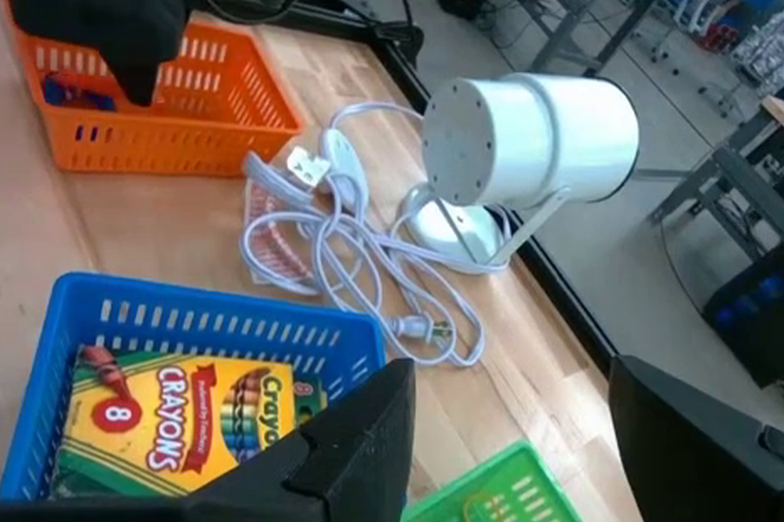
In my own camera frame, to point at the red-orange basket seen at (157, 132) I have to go up.
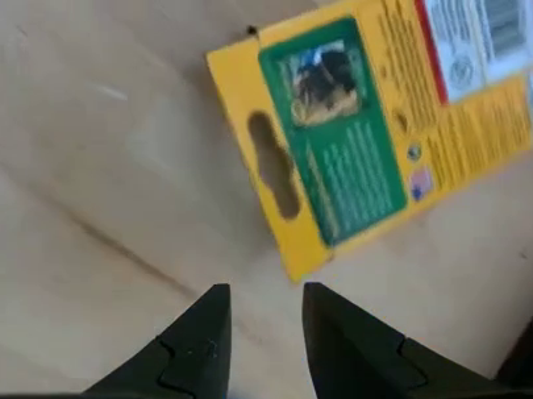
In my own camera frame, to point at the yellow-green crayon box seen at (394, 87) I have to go up.
